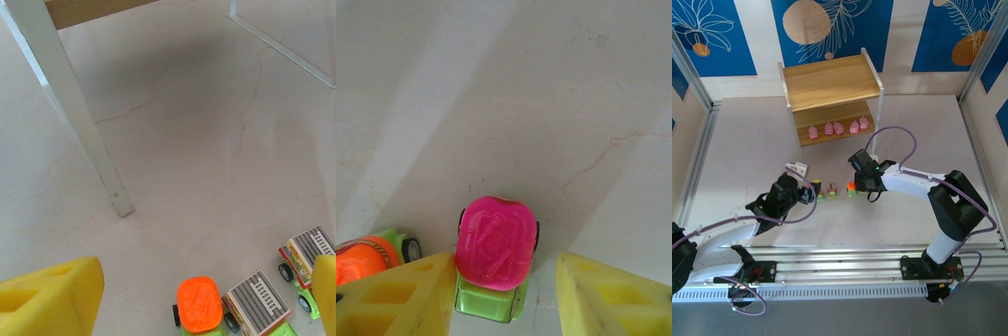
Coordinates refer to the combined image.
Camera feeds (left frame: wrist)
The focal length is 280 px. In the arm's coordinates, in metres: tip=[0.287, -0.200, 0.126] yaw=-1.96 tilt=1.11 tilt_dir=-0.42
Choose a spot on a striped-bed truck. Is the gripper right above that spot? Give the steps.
Striped-bed truck: pixel (258, 301)
Going straight down, the gripper lands at: (199, 312)
Offset right in the picture ~ 0.033 m
Offset up in the picture ~ 0.006 m
Picture right, in the arm's axes = (cos(yaw), sin(yaw)) = (cos(-1.96), sin(-1.96)) = (-0.379, -0.925)
Picture up, in the arm's axes = (-sin(yaw), cos(yaw)) = (0.925, -0.379)
Move = offset right * picture right + offset up * picture up = 0.033 * (-0.379, -0.925) + 0.006 * (0.925, -0.379) = (-0.007, -0.033) m
Goal = tip + move = (0.287, -0.200) + (-0.007, -0.033) = (0.280, -0.233) m
Length of the move = sqrt((-0.007)**2 + (-0.033)**2) = 0.034 m
Lined up (within 0.02 m)? 0.034 >= 0.02, so no
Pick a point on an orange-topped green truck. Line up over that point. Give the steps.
Orange-topped green truck: pixel (198, 305)
Going straight down, the gripper lands at: (199, 312)
Offset right in the picture ~ -0.001 m
Offset up in the picture ~ 0.004 m
Picture right, in the arm's axes = (cos(yaw), sin(yaw)) = (cos(-1.96), sin(-1.96)) = (-0.379, -0.925)
Picture up, in the arm's axes = (-sin(yaw), cos(yaw)) = (0.925, -0.379)
Move = offset right * picture right + offset up * picture up = -0.001 * (-0.379, -0.925) + 0.004 * (0.925, -0.379) = (0.004, -0.001) m
Goal = tip + move = (0.287, -0.200) + (0.004, -0.001) = (0.291, -0.201) m
Length of the move = sqrt(0.004**2 + (-0.001)**2) = 0.004 m
Lined up before the move (within 0.02 m)? 0.004 < 0.02, so yes
